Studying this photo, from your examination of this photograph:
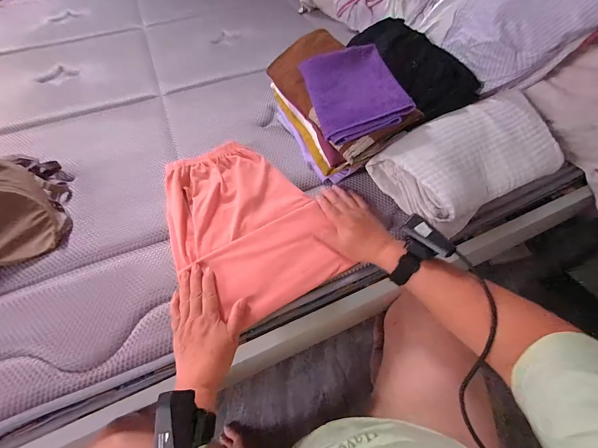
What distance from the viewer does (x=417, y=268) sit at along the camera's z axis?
36.1 cm

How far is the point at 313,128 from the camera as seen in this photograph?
47.0 centimetres

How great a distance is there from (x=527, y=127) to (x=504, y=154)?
0.197 feet

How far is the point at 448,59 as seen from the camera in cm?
47.5

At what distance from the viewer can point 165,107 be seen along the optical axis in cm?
64.4

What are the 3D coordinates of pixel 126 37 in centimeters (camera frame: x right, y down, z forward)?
(-53.5, -57.9, 83.0)

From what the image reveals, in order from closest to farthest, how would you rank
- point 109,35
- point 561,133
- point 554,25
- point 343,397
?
point 554,25 < point 561,133 < point 343,397 < point 109,35

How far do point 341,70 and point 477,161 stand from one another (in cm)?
25.9

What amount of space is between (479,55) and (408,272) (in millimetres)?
371

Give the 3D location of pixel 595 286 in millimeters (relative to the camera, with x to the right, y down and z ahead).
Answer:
(682, 143, 616)

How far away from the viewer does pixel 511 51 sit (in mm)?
403

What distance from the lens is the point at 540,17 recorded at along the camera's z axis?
371mm

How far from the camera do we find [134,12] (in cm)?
92.2

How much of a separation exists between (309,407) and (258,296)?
20.71 inches

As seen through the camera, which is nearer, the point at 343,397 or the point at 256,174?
the point at 256,174

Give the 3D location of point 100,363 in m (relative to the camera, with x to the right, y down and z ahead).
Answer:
(-0.272, 0.191, 0.366)

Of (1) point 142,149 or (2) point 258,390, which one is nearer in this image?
(1) point 142,149

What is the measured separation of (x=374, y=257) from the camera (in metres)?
0.39

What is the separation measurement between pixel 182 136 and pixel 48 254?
1.084ft

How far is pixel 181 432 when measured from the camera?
0.26 m

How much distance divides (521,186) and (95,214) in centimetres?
72.3

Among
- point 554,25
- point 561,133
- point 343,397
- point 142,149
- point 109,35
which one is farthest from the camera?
point 109,35
